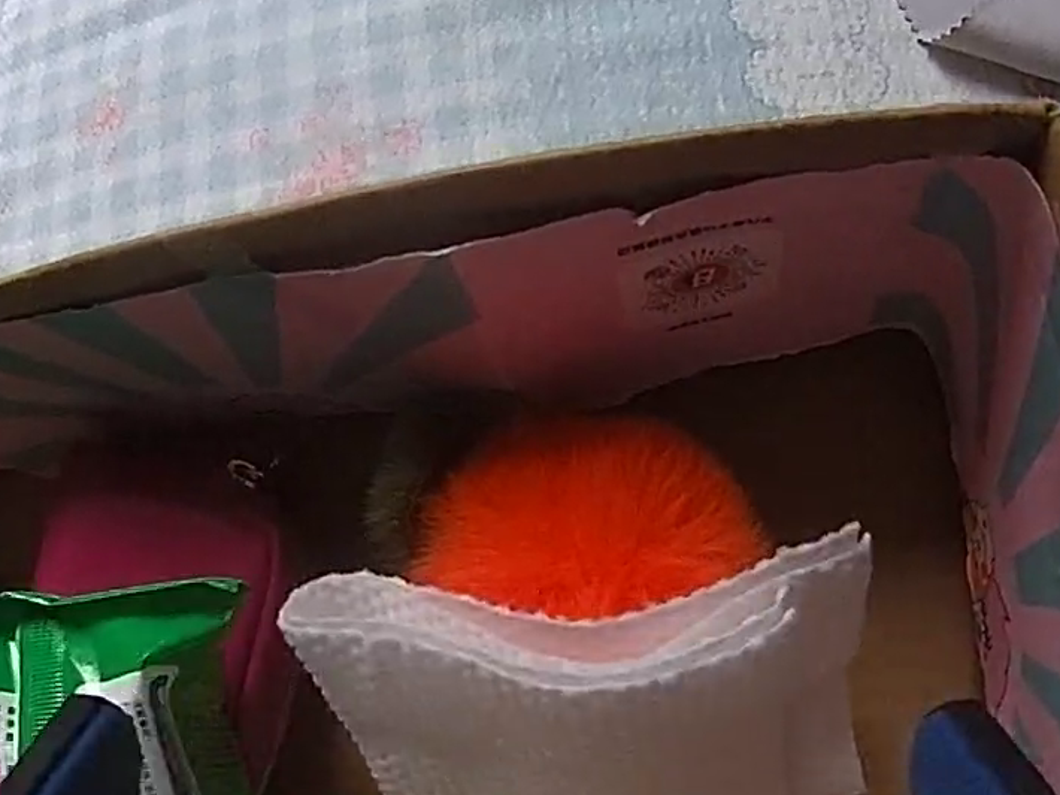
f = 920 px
Prompt: To line the magenta pouch up horizontally with the orange pompom in the image, which way should it not slide, right or left? Format: JSON
Response: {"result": "left"}

Prompt: To push the magenta pouch toward the orange pompom, should I put my hand on the left or right side of the magenta pouch, as seen from the camera? Format: JSON
Response: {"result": "left"}

